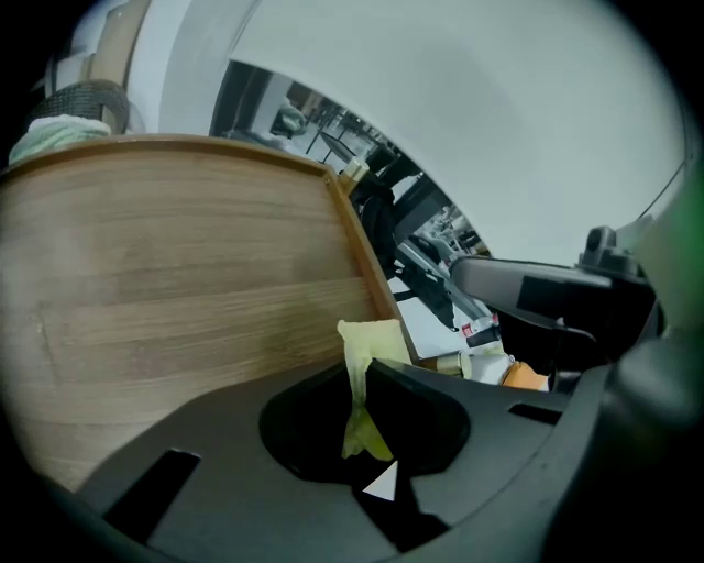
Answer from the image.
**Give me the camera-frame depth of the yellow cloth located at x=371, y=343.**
Approx. 0.111 m

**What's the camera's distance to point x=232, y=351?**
Approx. 0.076 m

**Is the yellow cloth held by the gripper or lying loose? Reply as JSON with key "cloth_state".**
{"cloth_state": "held"}

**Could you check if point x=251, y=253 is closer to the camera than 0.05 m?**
No

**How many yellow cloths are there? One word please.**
One

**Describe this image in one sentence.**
A fisheye wrist-camera view shows a dark gripper holding a piece of yellow cloth at the edge of a wooden surface with a raised rim, with a cluttered room behind.

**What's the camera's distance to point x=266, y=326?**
Approx. 0.093 m

